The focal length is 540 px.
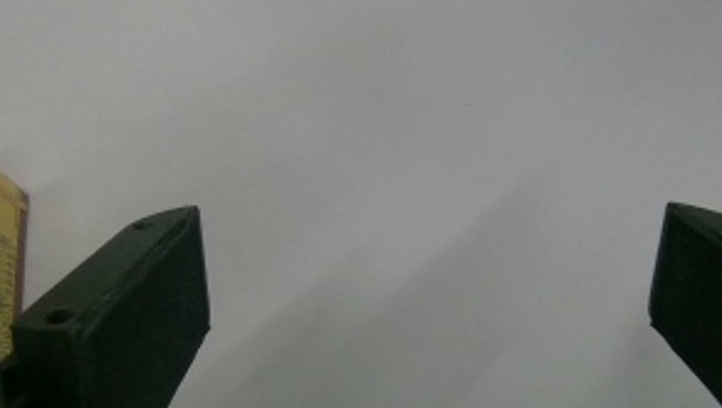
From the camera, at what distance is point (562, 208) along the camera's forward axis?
0.143 m

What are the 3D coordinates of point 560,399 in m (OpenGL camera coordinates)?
(0.045, -0.045, -0.121)

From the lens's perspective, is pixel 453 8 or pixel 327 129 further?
pixel 453 8

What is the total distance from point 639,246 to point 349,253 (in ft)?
0.247

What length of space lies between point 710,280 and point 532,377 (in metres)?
0.054

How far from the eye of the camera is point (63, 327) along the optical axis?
61 mm

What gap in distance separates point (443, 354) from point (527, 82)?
0.285ft

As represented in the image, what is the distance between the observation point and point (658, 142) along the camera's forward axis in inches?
5.96

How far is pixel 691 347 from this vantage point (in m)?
0.085

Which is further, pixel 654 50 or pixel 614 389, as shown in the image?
pixel 654 50

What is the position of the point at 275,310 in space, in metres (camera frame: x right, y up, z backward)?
(-0.021, -0.026, -0.132)

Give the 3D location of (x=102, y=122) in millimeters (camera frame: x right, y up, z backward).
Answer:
(-76, 24, -159)

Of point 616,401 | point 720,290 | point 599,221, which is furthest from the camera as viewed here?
point 599,221

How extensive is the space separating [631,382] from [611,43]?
10.5 cm

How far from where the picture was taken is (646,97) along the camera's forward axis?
15.9cm

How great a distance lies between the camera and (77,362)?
0.061 metres

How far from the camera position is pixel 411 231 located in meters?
0.141

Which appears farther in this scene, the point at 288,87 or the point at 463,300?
the point at 288,87

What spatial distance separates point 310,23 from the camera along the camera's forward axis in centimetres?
17.5

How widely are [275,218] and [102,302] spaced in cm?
7.8

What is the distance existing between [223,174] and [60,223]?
0.045 metres

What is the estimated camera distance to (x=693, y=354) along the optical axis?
8.5 cm

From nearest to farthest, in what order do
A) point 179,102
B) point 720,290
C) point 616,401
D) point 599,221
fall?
point 720,290 → point 616,401 → point 599,221 → point 179,102
